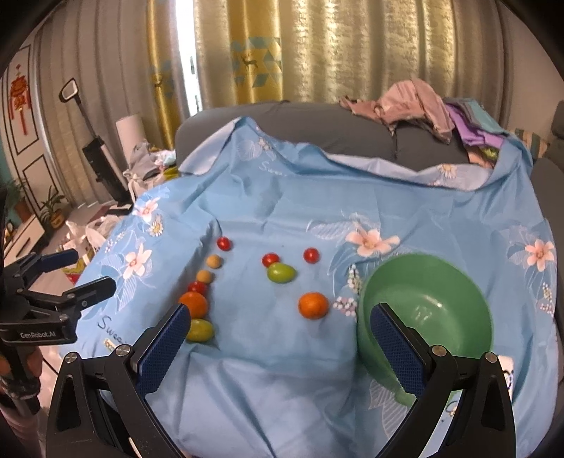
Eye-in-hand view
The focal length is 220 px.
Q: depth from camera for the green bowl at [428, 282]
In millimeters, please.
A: 288 millimeters
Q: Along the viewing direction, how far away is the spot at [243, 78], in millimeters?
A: 843 millimeters
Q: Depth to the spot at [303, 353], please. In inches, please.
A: 10.0 inches
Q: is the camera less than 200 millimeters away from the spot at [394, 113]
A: No
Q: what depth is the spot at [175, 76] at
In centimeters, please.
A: 76.9 centimeters
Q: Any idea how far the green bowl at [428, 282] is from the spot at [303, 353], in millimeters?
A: 227 millimeters
